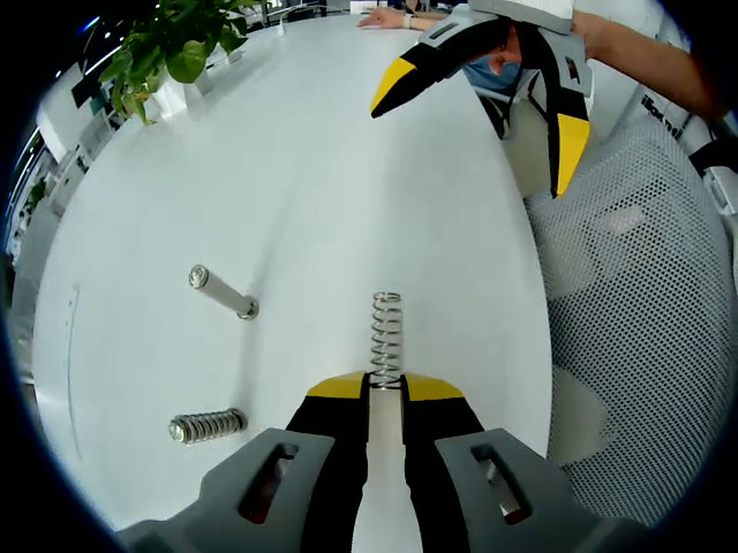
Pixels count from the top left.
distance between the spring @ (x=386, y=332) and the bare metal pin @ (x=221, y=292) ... 9 cm
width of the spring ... 2 cm
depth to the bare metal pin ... 11 cm
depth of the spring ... 12 cm
